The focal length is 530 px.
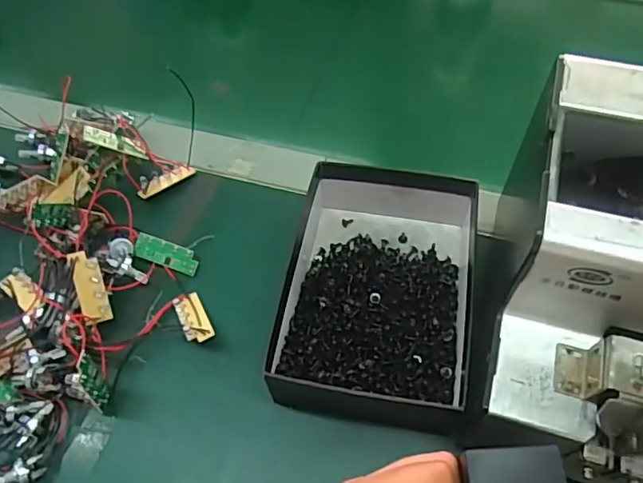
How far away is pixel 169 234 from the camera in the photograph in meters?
0.41

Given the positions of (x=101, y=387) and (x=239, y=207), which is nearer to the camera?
(x=101, y=387)

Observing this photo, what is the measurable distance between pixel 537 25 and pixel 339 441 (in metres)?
0.59

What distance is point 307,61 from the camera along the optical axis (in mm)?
828

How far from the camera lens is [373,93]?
85.7cm

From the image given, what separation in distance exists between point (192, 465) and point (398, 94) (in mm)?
678

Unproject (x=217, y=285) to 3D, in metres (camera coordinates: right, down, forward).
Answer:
(-0.075, 0.031, 0.383)

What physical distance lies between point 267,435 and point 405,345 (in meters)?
0.10

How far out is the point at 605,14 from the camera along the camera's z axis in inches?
25.97

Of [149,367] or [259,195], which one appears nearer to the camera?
[149,367]

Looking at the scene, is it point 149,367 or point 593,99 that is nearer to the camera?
point 593,99

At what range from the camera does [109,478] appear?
31.9 cm

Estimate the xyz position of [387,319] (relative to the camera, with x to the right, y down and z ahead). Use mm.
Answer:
(43, 51, 350)

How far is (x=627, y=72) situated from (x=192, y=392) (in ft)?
1.01

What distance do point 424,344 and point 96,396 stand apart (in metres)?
0.20

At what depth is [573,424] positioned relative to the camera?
248mm

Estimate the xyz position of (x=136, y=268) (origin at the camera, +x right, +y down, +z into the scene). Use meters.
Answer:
(-0.129, 0.019, 0.375)

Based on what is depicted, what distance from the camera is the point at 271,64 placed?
82.0cm

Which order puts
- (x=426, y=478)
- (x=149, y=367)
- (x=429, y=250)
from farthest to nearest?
(x=429, y=250) → (x=149, y=367) → (x=426, y=478)

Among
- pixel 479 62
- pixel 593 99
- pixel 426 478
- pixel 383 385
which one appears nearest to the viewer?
pixel 426 478

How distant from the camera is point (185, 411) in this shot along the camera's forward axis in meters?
0.34

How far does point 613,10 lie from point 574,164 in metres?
0.49

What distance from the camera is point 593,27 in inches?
26.61
